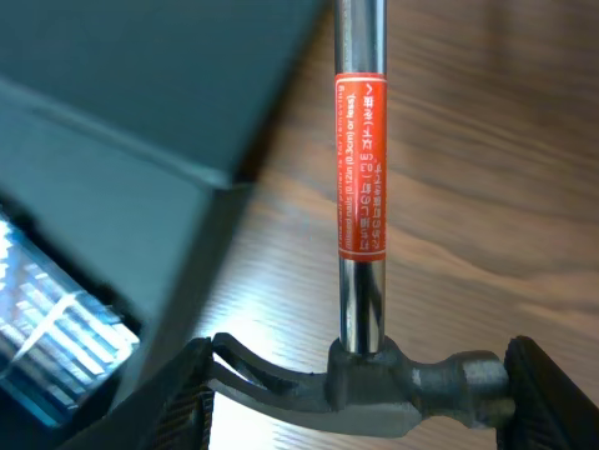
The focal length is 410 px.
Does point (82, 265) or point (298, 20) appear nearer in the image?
point (298, 20)

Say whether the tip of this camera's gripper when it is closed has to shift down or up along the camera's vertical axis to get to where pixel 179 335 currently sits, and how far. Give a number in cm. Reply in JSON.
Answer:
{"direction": "down", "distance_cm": 2.8}

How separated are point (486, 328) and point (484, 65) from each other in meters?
0.14

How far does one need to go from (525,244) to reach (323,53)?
15.3 centimetres

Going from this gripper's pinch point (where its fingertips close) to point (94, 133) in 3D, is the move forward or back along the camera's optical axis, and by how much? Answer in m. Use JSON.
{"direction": "forward", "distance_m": 0.058}

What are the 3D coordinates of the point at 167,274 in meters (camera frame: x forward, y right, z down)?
(0.236, -0.076, 0.029)

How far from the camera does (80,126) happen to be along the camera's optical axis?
0.500ft

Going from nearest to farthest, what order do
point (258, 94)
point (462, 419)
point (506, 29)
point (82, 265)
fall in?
point (462, 419) → point (258, 94) → point (506, 29) → point (82, 265)

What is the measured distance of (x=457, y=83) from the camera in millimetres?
214

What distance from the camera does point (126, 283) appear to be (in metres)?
0.24

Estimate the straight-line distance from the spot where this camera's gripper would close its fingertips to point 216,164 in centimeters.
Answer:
8.6

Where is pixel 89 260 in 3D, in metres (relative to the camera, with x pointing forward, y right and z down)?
(0.239, -0.123, 0.021)

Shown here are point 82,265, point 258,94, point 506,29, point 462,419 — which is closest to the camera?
point 462,419

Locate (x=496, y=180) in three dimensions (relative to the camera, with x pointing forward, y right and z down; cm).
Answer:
(21.9, 10.8, -2.4)

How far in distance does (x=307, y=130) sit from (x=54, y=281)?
170mm

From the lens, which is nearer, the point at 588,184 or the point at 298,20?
the point at 298,20

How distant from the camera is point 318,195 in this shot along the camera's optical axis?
228 mm

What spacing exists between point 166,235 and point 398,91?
15.2cm

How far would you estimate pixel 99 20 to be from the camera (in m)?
0.16

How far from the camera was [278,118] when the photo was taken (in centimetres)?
22.4

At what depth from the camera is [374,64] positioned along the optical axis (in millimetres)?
76

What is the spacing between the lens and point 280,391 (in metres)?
0.09

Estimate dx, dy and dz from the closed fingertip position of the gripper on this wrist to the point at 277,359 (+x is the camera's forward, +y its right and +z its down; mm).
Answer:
(147, -15, 46)

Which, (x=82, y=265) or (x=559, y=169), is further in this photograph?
(x=82, y=265)

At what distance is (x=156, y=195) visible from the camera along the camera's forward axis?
231 mm

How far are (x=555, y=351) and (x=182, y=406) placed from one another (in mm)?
231

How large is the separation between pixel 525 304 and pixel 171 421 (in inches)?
8.54
